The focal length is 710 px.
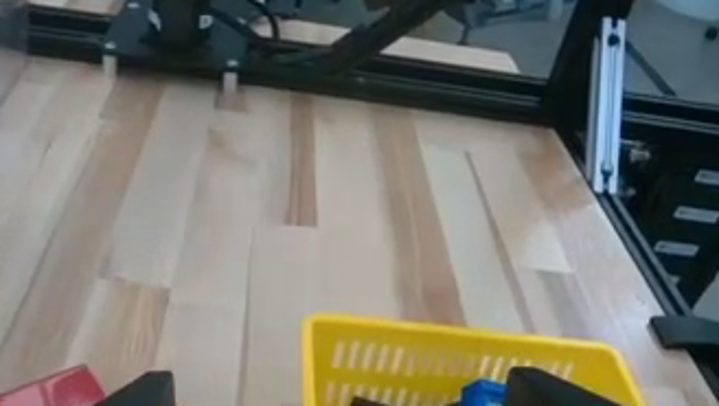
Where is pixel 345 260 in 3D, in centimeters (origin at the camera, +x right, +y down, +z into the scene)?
(-1.0, 3.8, 46.6)

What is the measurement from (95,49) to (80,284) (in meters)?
0.320

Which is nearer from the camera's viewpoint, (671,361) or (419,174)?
(671,361)

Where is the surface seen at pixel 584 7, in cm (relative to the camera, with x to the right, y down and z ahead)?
(19.4, -16.9, 66.6)

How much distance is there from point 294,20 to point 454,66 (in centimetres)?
19.3

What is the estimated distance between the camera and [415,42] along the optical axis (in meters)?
0.821

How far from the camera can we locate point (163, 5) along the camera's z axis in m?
0.626

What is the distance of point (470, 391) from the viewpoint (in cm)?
31.2

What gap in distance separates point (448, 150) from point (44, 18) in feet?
1.295

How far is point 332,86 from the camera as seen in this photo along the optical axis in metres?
0.679

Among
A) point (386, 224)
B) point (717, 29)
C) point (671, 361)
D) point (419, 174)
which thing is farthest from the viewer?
point (717, 29)

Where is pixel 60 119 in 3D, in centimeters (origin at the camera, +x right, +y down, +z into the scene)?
(-23.7, -6.6, 54.8)

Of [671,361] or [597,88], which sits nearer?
[671,361]

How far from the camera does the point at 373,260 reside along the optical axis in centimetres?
47.2

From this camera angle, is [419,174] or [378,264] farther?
[419,174]

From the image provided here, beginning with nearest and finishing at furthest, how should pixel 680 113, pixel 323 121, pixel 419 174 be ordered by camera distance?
pixel 419 174, pixel 323 121, pixel 680 113

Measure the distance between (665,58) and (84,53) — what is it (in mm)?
3572

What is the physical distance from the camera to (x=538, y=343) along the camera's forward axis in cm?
34.3

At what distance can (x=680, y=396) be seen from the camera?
422mm

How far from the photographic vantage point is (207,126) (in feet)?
1.919

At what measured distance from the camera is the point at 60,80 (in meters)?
0.603

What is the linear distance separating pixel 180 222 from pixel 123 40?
9.85 inches

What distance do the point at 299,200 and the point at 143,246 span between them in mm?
126
